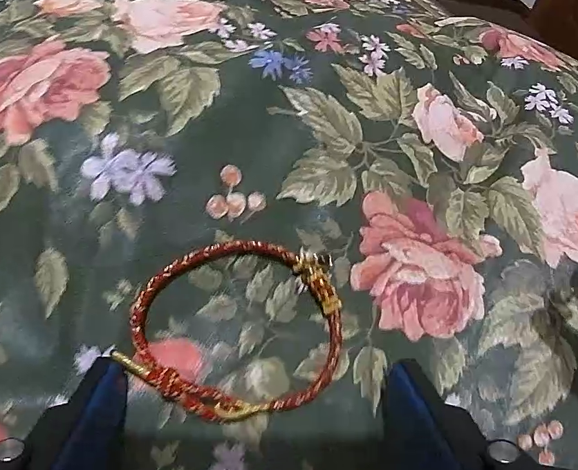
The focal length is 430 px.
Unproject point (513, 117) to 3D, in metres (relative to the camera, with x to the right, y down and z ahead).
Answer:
(0.105, -0.055, 0.173)

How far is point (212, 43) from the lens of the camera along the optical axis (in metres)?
0.17

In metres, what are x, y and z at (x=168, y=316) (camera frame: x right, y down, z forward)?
(-0.036, 0.025, 0.123)

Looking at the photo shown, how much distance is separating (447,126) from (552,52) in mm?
135

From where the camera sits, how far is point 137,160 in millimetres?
126

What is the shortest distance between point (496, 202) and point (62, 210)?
15.5cm

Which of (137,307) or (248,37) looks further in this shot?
(248,37)

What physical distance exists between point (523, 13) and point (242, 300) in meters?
2.41

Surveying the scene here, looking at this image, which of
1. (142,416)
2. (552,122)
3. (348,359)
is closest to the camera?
(142,416)

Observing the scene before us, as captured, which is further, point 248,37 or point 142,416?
point 248,37

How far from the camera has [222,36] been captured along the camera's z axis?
0.559ft

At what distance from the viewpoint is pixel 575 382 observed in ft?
0.37

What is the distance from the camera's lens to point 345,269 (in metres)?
0.14

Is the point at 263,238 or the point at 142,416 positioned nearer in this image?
the point at 142,416

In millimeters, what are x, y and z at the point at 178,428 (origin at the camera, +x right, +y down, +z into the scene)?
(-30, 53, 106)

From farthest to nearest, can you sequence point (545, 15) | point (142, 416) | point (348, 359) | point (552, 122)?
point (545, 15), point (552, 122), point (348, 359), point (142, 416)

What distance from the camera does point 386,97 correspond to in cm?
16.7

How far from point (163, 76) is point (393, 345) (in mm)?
124

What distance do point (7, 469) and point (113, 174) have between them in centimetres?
9.1

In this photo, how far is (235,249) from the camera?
13.3 cm

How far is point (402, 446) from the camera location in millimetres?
97

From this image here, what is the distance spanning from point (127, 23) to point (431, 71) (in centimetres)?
14.1

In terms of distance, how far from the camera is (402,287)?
5.66 inches
